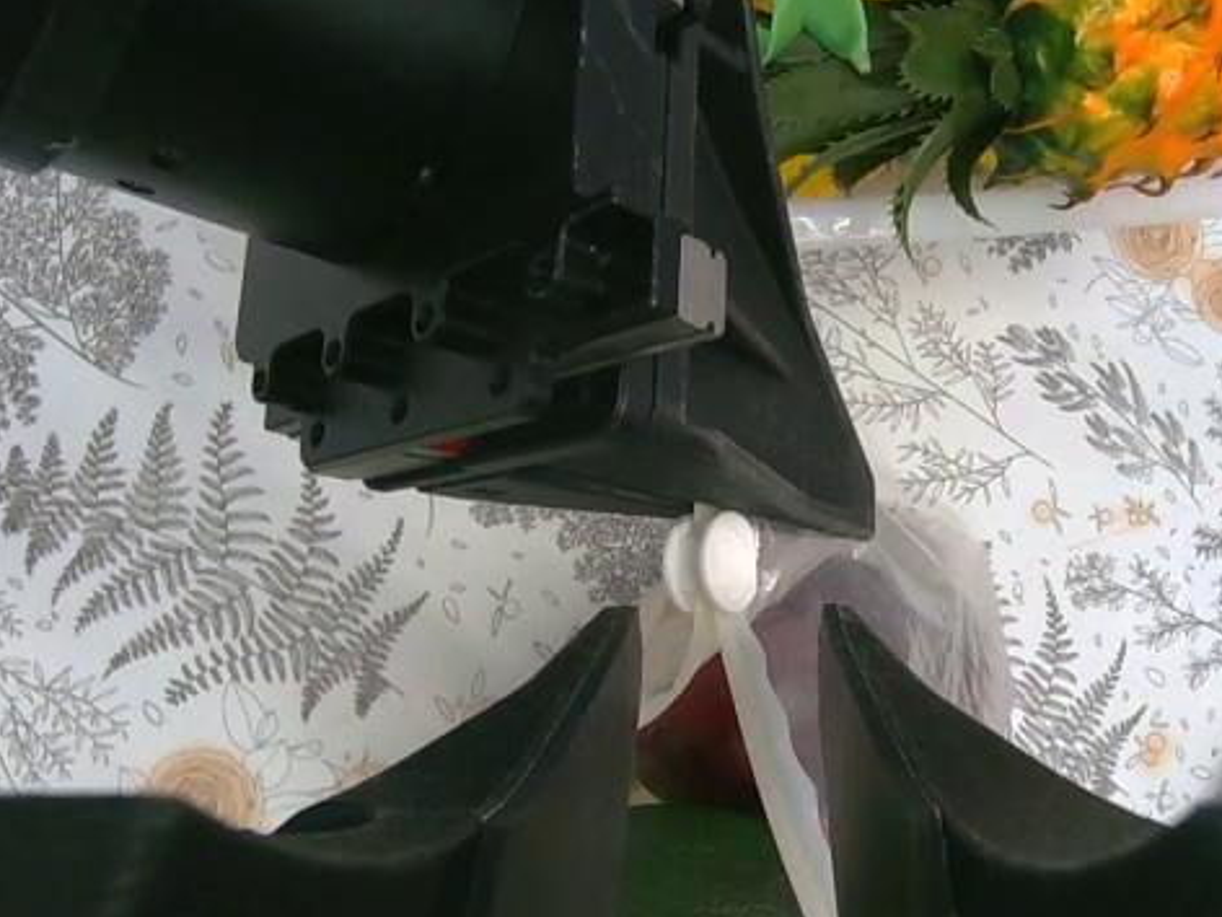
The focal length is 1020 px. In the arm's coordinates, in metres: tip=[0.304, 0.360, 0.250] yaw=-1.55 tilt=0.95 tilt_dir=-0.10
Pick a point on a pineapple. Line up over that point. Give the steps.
Pineapple: pixel (1117, 22)
Going straight down, the gripper lands at: (719, 626)
Gap right in the image ≈ 0.102 m
Gap up in the image ≈ 0.138 m
Image right, in the arm's axes = (cos(yaw), sin(yaw)) = (cos(-1.55), sin(-1.55)) = (0.021, -1.000)
Image up, in the arm's axes = (-sin(yaw), cos(yaw)) = (1.000, 0.021)
Move = gap right · image right + gap up · image up = 0.102 · (0.021, -1.000) + 0.138 · (1.000, 0.021) = (0.140, -0.099) m
New position = tip + move = (0.304, 0.360) + (0.140, -0.099) = (0.444, 0.261) m
Distance to move = √(0.140² + (-0.099)²) = 0.171 m
Already lined up (within 0.02 m)? 0.171 ≥ 0.02, so no
